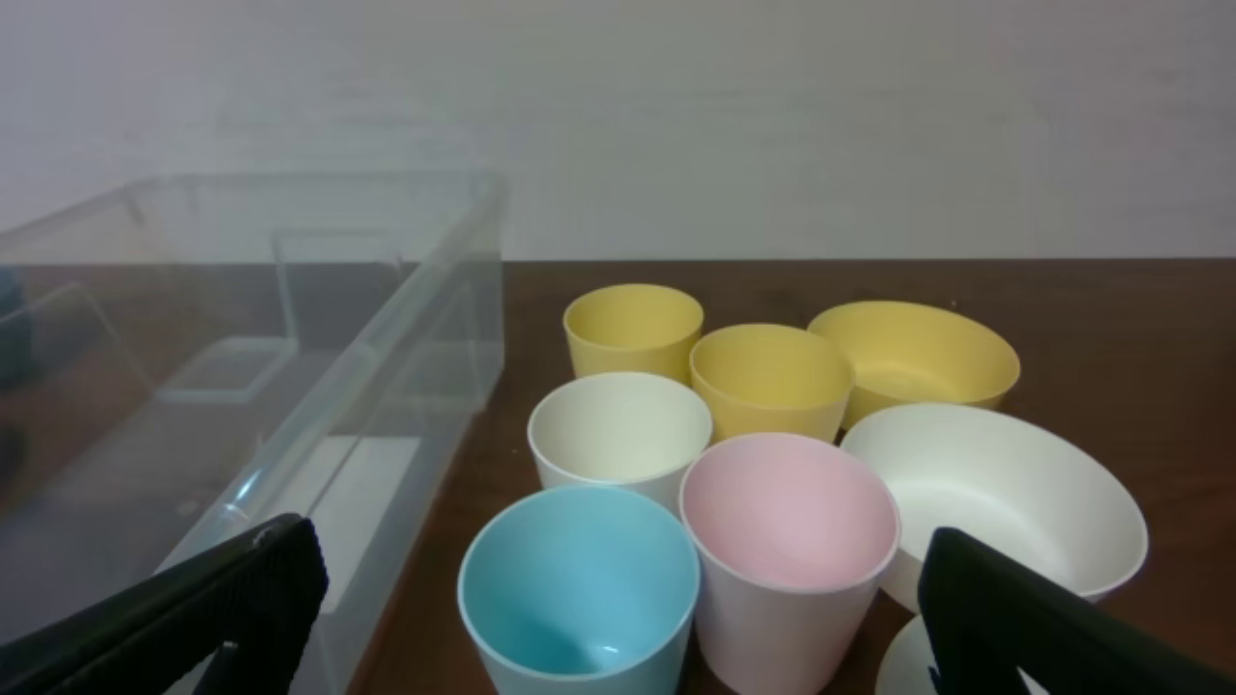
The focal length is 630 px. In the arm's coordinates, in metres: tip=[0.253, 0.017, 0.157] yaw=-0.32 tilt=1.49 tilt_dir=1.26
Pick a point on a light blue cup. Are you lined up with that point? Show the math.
Light blue cup: pixel (582, 560)
Where the gripper would land if lowered straight down: below the image
Gap right in the image ≈ -0.023 m
Gap up in the image ≈ 0.105 m
Image right, in the arm's axes = (cos(yaw), sin(yaw)) = (cos(-0.32), sin(-0.32)) = (0.949, -0.315)
Image up, in the arm's axes = (-sin(yaw), cos(yaw)) = (0.315, 0.949)
Move = gap right × image right + gap up × image up = -0.023 × (0.949, -0.315) + 0.105 × (0.315, 0.949) = (0.011, 0.107) m
New position = tip + move = (0.253, 0.017) + (0.011, 0.107) = (0.264, 0.124) m
Distance to move = √(0.011² + 0.107²) = 0.108 m
Lined up (within 0.02 m)? 0.108 ≥ 0.02, so no
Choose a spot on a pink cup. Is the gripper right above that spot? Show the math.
Pink cup: pixel (792, 522)
Where the gripper would land if lowered straight down: below the image
Gap right in the image ≈ 0.063 m
Gap up in the image ≈ 0.126 m
Image right, in the arm's axes = (cos(yaw), sin(yaw)) = (cos(-0.32), sin(-0.32)) = (0.949, -0.315)
Image up, in the arm's axes = (-sin(yaw), cos(yaw)) = (0.315, 0.949)
Move = gap right × image right + gap up × image up = 0.063 × (0.949, -0.315) + 0.126 × (0.315, 0.949) = (0.099, 0.100) m
New position = tip + move = (0.253, 0.017) + (0.099, 0.100) = (0.352, 0.117) m
Distance to move = √(0.099² + 0.100²) = 0.141 m
Lined up (within 0.02 m)? 0.141 ≥ 0.02, so no
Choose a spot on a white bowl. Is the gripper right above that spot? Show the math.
White bowl: pixel (985, 475)
Where the gripper would land if lowered straight down: below the image
Gap right in the image ≈ 0.179 m
Gap up in the image ≈ 0.184 m
Image right, in the arm's axes = (cos(yaw), sin(yaw)) = (cos(-0.32), sin(-0.32)) = (0.949, -0.315)
Image up, in the arm's axes = (-sin(yaw), cos(yaw)) = (0.315, 0.949)
Move = gap right × image right + gap up × image up = 0.179 × (0.949, -0.315) + 0.184 × (0.315, 0.949) = (0.228, 0.118) m
New position = tip + move = (0.253, 0.017) + (0.228, 0.118) = (0.481, 0.135) m
Distance to move = √(0.228² + 0.118²) = 0.257 m
Lined up (within 0.02 m)? 0.257 ≥ 0.02, so no
